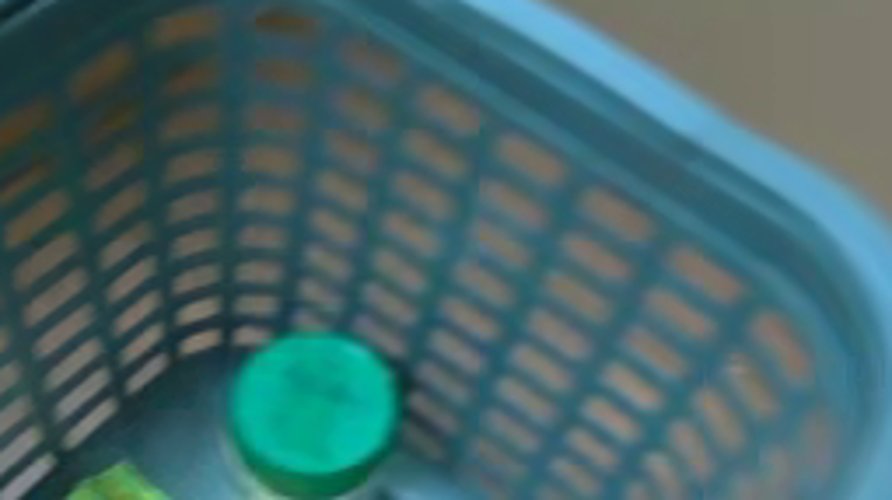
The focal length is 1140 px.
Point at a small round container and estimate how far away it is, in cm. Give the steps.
Pixel: (313, 393)
Edges: (229, 445), (390, 445)
Size in the image = 390 - 229 = 161 px
Actual size ≈ 6.2 cm
Depth = focal length × actual size / size in the image = 1140 × 6.2 / 161 = 43.9 cm
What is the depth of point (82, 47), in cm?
36.6
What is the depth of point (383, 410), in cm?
44.9
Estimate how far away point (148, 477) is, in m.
0.497
